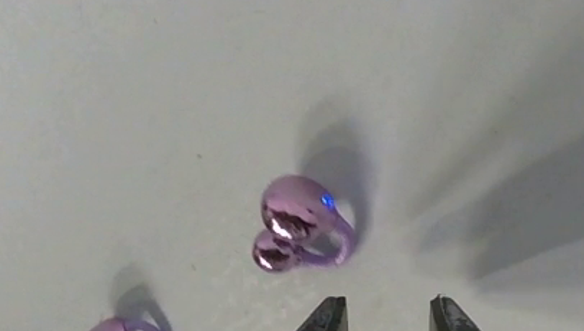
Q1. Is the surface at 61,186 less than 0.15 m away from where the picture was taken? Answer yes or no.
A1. No.

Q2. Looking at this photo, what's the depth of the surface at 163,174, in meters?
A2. Around 0.189 m.

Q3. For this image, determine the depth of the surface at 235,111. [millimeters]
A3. Around 170 mm.

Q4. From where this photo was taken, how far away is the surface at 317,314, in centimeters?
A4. Around 12.3 cm.

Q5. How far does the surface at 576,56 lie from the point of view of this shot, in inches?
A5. Around 4.8 in.

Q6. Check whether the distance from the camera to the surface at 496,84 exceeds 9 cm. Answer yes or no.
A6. Yes.

